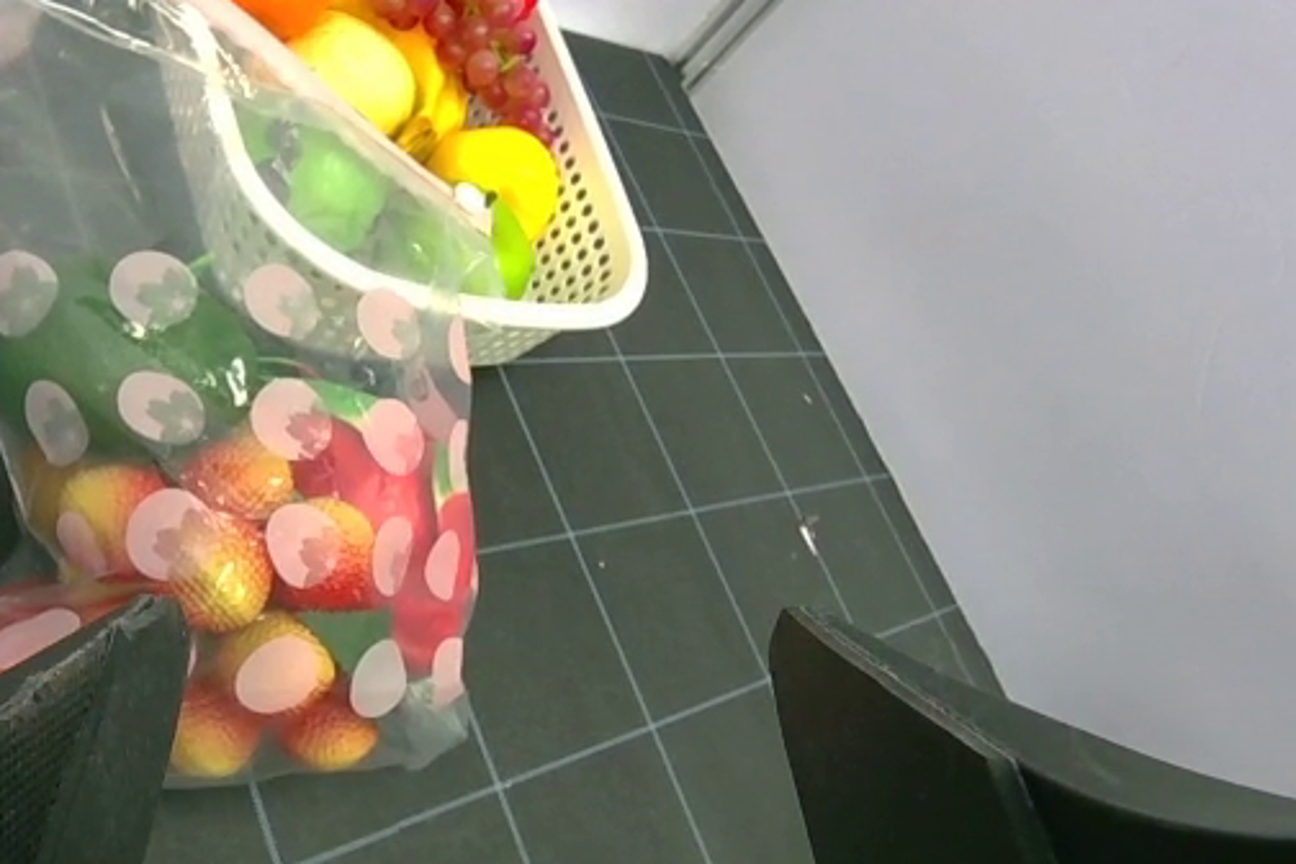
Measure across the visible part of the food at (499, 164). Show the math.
Actual span ≈ 6.7 cm
Endpoints: (456, 134), (557, 205)
Apparent span = sqrt((557 - 456)^2 + (205 - 134)^2) = 123 px
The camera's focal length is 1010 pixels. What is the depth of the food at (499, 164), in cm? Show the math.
Depth = focal length * actual span / apparent span = 1010 * 6.7 / 123 = 55.0 cm
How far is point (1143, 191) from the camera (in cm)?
67.0
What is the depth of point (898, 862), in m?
0.105
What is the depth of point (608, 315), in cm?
49.9
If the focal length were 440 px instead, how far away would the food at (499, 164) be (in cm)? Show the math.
Depth = focal length * actual span / apparent span = 440 * 6.7 / 123 = 24.0 cm
